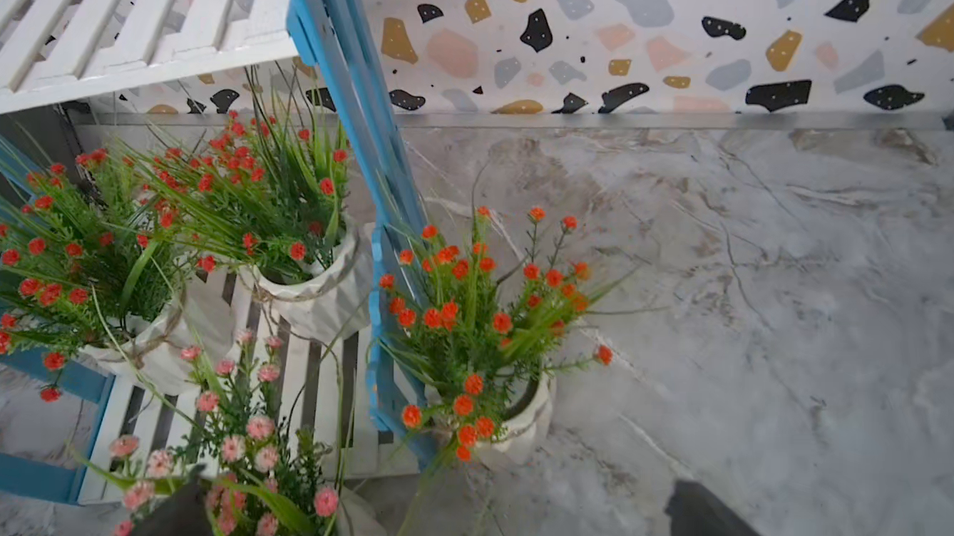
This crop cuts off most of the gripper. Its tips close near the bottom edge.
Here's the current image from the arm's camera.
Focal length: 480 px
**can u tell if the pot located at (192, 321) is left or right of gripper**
Left.

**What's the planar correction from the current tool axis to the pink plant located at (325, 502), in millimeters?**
To center the pink plant located at (325, 502) on the tool axis, the gripper moves 53 millimeters to the left and 108 millimeters down.

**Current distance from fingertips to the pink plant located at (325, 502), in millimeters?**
Around 145 millimeters to the pink plant located at (325, 502).

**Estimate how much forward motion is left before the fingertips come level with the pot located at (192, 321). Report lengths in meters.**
0.24 meters.

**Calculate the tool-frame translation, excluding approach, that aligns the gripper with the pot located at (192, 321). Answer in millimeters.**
To line the gripper up with the pot located at (192, 321) in its own frame, it should move 197 millimeters to the left and 134 millimeters down.

